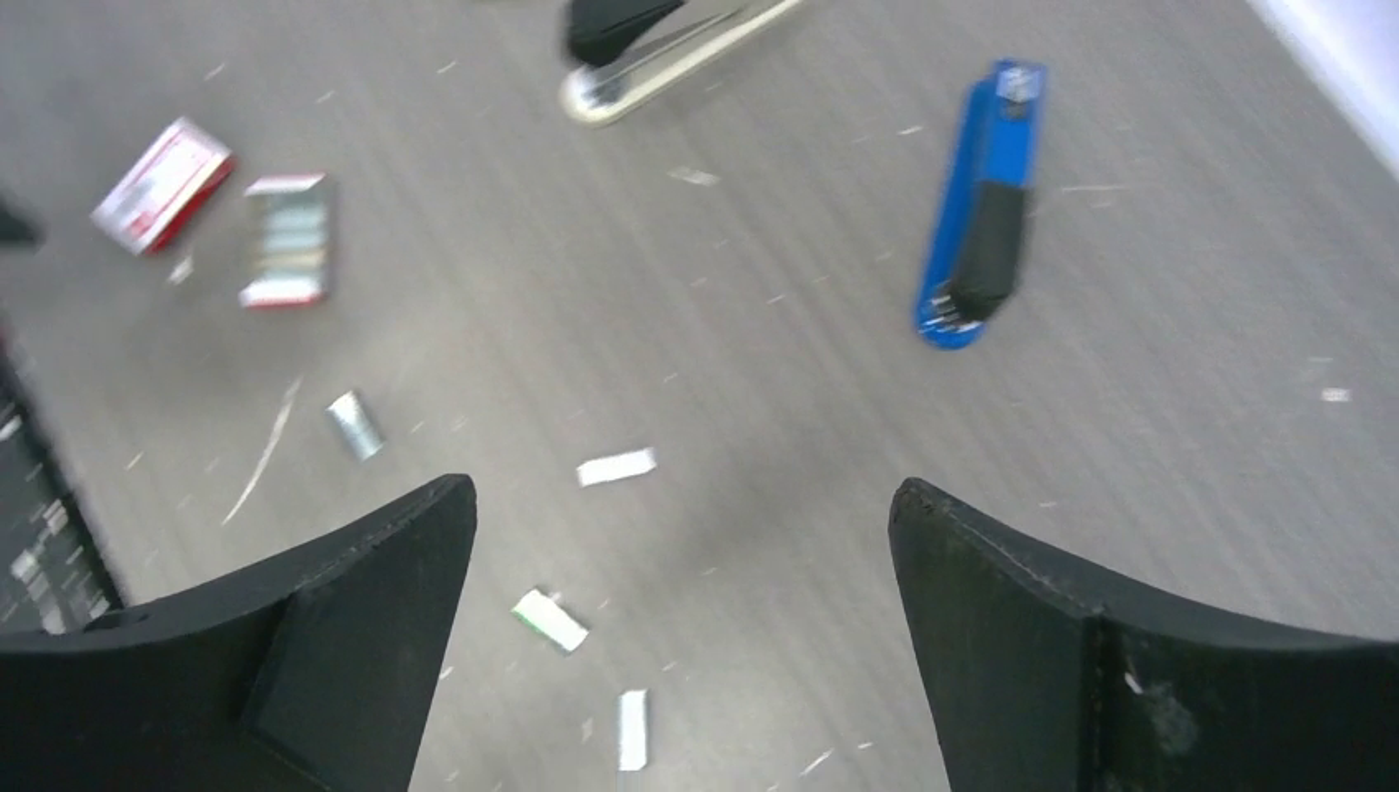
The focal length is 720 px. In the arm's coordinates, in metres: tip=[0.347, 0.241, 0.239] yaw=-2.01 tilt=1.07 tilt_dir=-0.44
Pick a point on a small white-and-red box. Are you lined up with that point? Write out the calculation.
Small white-and-red box: pixel (162, 190)
Where the gripper would land if lowered vertically: (682, 522)
Offset right in the picture ≈ -0.288 m
Offset up in the picture ≈ 0.180 m
Picture right, in the arm's axes = (cos(yaw), sin(yaw)) = (cos(-2.01), sin(-2.01)) = (-0.425, -0.905)
Picture up, in the arm's axes = (-sin(yaw), cos(yaw)) = (0.905, -0.425)
Move = offset right × picture right + offset up × picture up = -0.288 × (-0.425, -0.905) + 0.180 × (0.905, -0.425) = (0.285, 0.184) m
Target = tip + move = (0.347, 0.241) + (0.285, 0.184) = (0.632, 0.425) m
Length of the move = √(0.285² + 0.184²) = 0.339 m
Lined up (within 0.02 m)? 0.339 ≥ 0.02, so no
